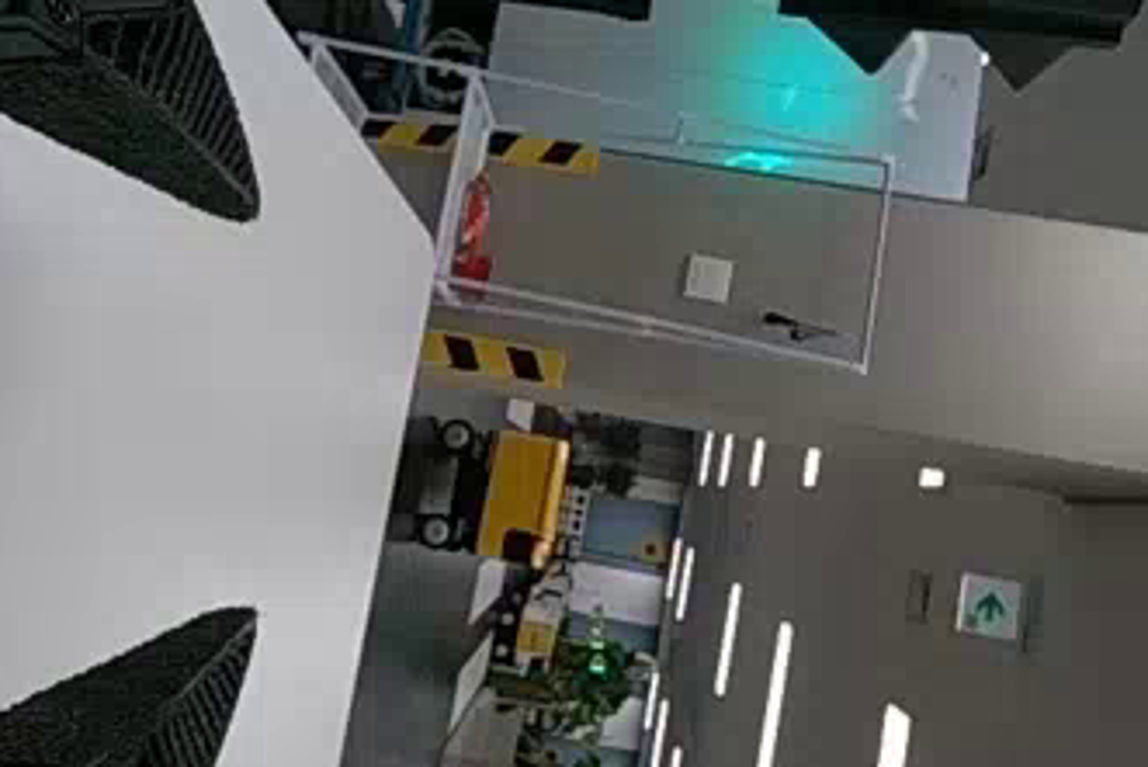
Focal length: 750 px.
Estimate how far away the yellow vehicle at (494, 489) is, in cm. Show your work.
Real span ~ 69.2 cm
Endpoints: (482, 553), (507, 430)
Apparent span = sqrt((507 - 482)**2 + (553 - 430)**2) = 126 px
Distance from the camera = focal length * real span / apparent span = 750 * 69.2 / 126 = 411.9 cm
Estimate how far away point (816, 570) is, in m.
5.897
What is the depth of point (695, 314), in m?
2.161
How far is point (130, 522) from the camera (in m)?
0.285
